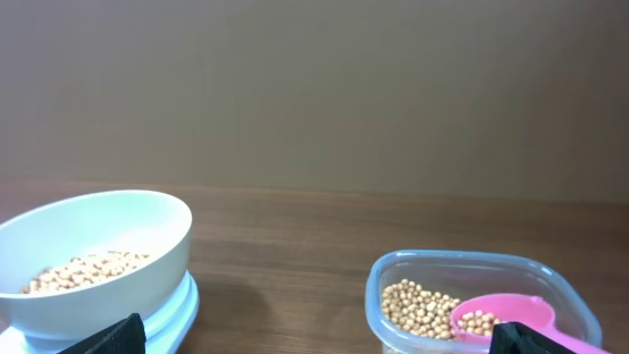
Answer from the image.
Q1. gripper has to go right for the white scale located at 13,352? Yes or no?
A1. No.

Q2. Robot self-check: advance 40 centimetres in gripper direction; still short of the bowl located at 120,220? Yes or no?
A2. No.

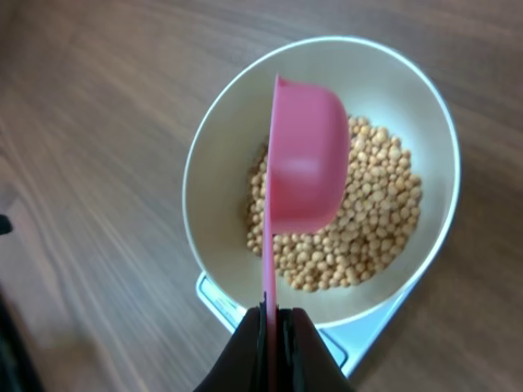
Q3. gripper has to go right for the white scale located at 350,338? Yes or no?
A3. Yes.

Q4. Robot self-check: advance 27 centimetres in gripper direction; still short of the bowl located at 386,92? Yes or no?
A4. No.

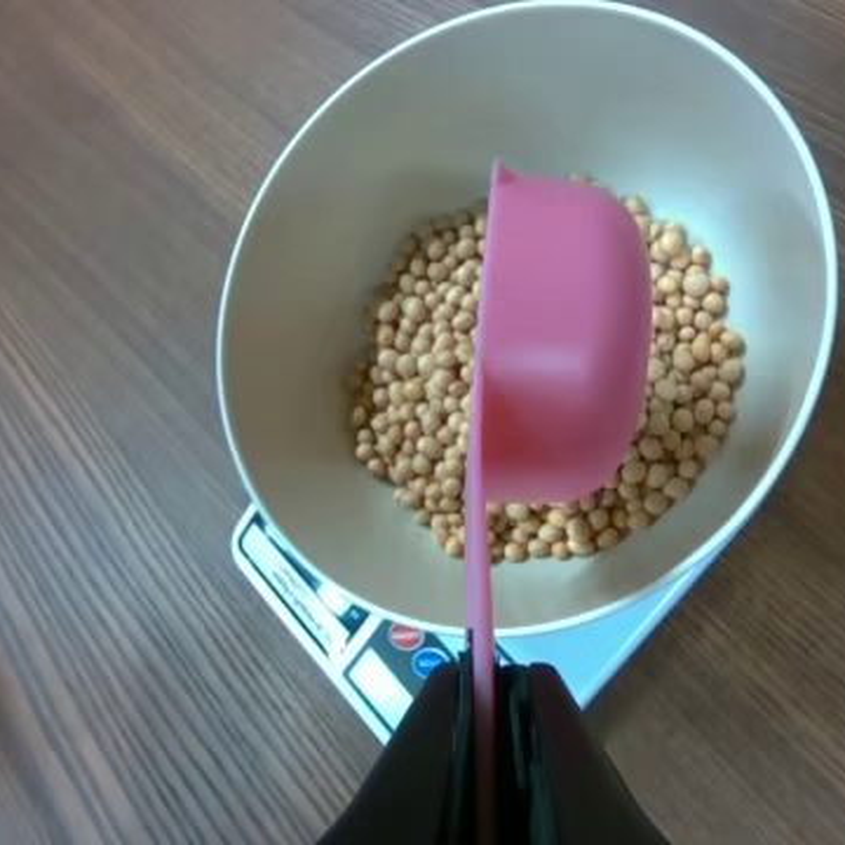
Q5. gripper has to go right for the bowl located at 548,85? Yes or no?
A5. Yes.

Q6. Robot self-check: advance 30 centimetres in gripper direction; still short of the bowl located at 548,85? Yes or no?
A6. No.

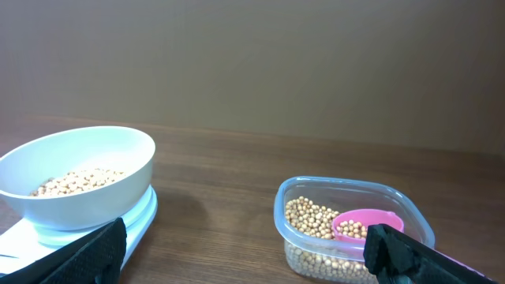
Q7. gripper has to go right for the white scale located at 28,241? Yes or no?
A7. No.

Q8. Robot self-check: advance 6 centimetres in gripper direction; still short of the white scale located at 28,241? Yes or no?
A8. Yes.

